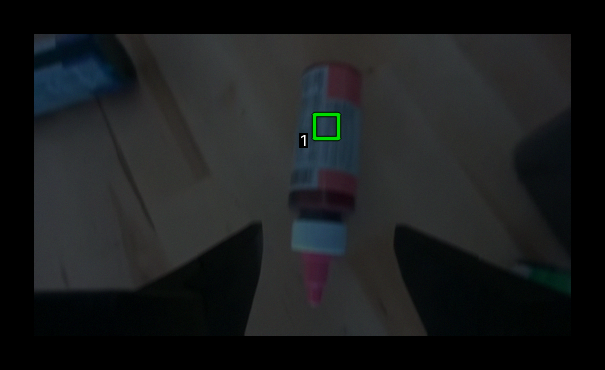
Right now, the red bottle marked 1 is 2.1 inches from the gripper tips.
